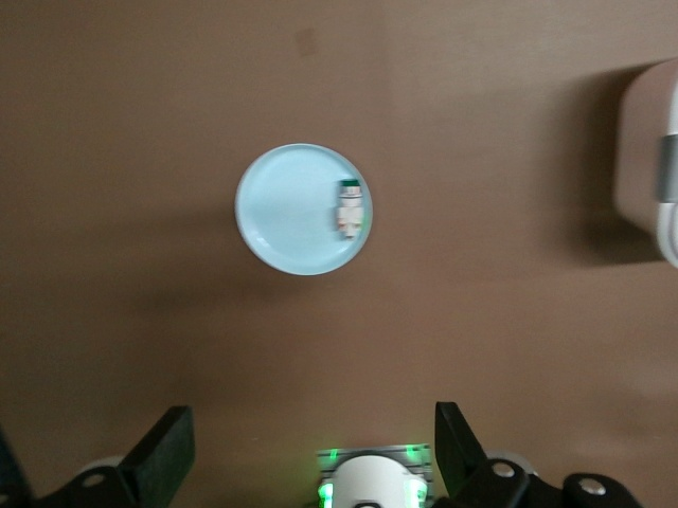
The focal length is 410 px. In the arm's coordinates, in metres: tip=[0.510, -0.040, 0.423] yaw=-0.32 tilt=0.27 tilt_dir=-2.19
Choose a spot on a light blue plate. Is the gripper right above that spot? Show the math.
Light blue plate: at (288, 189)
Spot straight below the gripper: (358, 202)
Gap right in the picture ≈ -0.098 m
Gap up in the picture ≈ 0.013 m
Picture right, in the arm's axes = (cos(yaw), sin(yaw)) = (cos(-0.32), sin(-0.32)) = (0.949, -0.315)
Picture up, in the arm's axes = (-sin(yaw), cos(yaw)) = (0.315, 0.949)
Move = gap right × picture right + gap up × picture up = -0.098 × (0.949, -0.315) + 0.013 × (0.315, 0.949) = (-0.089, 0.043) m
New position = tip + move = (0.510, -0.040) + (-0.089, 0.043) = (0.421, 0.003) m
Distance to move = √((-0.089)² + 0.043²) = 0.099 m
Lined up (within 0.02 m)? 0.099 ≥ 0.02, so no
